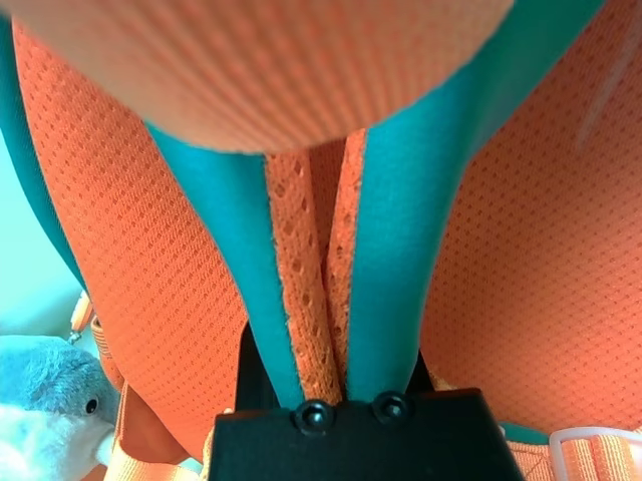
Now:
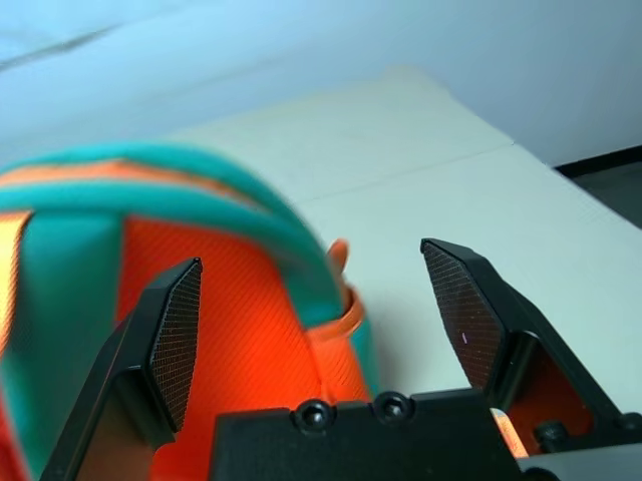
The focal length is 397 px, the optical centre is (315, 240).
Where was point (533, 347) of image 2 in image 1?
on the gripper
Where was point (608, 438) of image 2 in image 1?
on the gripper
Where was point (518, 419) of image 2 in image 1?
on the gripper
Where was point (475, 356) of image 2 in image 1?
on the gripper
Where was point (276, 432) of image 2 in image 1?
on the gripper
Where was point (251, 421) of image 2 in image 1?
on the gripper
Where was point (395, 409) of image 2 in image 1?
on the gripper
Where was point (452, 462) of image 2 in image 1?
on the gripper
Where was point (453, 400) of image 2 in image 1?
on the gripper
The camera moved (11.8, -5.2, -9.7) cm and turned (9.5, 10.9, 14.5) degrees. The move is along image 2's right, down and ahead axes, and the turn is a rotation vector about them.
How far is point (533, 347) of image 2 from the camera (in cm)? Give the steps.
In image 1: it moves with the camera, so can't triangulate
Depth by eye ≈ 8.4 cm
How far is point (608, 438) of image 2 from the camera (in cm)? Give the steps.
In image 1: it moves with the camera, so can't triangulate
Depth by eye ≈ 6.3 cm
